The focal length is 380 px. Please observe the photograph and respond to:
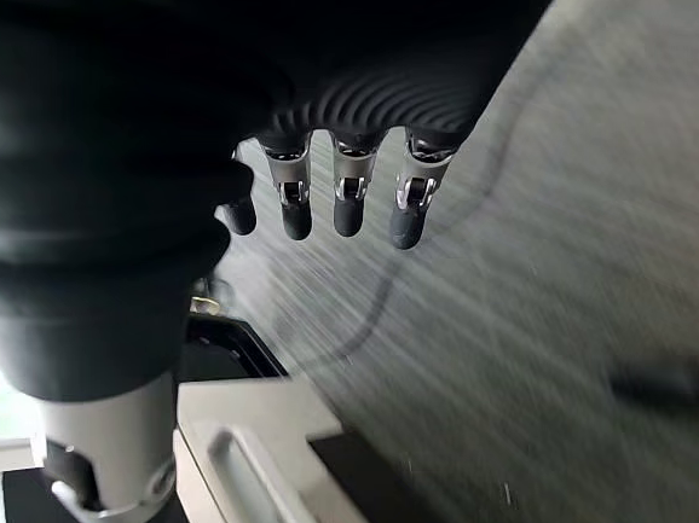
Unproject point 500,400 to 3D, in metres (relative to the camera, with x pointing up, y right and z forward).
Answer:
(-0.229, 0.245, 0.644)

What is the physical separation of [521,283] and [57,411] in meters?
0.679

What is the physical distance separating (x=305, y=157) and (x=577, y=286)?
1.924 feet

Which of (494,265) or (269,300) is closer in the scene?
(494,265)

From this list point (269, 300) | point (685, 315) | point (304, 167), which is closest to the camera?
point (304, 167)

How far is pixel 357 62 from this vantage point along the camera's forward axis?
0.075m

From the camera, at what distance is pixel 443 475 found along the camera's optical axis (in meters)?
0.679

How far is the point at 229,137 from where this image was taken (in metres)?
0.066

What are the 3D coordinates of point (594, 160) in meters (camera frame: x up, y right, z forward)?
(0.154, 0.371, 0.627)

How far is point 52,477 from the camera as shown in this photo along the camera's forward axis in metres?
0.086

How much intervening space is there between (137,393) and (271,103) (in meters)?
0.060

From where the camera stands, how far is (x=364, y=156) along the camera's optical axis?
15.7 cm

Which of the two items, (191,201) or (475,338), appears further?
(475,338)

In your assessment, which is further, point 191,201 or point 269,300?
point 269,300

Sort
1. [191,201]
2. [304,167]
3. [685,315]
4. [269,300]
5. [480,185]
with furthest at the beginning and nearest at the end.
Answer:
[269,300] → [480,185] → [685,315] → [304,167] → [191,201]

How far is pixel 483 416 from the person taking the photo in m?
0.656

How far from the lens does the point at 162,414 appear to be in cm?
8.1

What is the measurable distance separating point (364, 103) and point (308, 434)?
699mm

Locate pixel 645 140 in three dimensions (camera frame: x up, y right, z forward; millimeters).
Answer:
(173, 423, 596)

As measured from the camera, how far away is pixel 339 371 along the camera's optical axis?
83.5cm

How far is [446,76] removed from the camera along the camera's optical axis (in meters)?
0.084

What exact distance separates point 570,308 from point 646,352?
10.4cm

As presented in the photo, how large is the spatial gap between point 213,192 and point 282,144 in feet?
0.212
